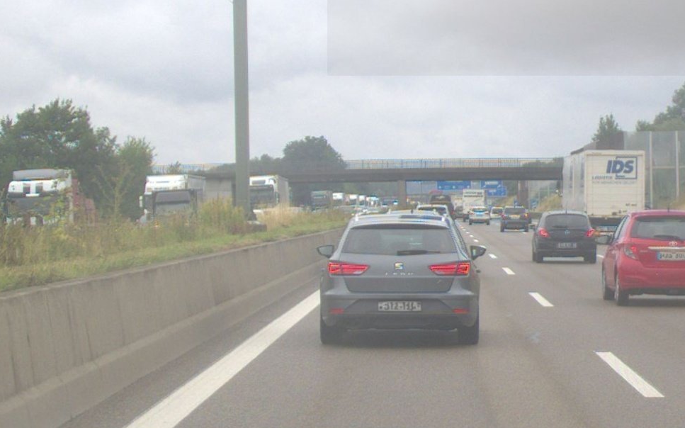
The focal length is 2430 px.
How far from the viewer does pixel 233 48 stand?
61.0 metres

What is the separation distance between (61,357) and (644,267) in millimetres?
20921

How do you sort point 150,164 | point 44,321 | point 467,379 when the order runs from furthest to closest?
point 150,164 → point 467,379 → point 44,321

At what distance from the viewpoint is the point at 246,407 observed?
18.5 m

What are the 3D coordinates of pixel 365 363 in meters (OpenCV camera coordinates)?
(0.22, 1.44, 23.40)

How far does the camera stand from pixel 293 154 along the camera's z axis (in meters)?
61.1

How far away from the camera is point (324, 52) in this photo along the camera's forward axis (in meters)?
60.8

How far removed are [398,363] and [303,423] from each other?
6.50m

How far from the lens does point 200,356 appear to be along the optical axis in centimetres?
2377

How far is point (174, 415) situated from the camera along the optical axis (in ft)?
57.4

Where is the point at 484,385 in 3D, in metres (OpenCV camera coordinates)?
(1.18, 1.43, 20.32)

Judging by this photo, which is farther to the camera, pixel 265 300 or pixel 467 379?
pixel 265 300

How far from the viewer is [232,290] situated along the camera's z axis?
28396mm

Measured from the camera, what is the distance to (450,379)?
21.2 m

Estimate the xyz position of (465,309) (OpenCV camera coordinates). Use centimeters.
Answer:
(122, 94, 2425)

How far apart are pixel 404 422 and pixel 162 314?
5.23m

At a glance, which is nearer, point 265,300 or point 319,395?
point 319,395

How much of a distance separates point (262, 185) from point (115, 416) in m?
44.0

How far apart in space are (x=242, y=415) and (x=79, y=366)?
1276mm

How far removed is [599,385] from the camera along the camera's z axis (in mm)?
20396

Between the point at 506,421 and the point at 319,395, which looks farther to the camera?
the point at 319,395

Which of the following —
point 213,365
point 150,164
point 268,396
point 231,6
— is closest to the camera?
point 268,396

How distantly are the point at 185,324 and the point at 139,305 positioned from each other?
10.3 ft
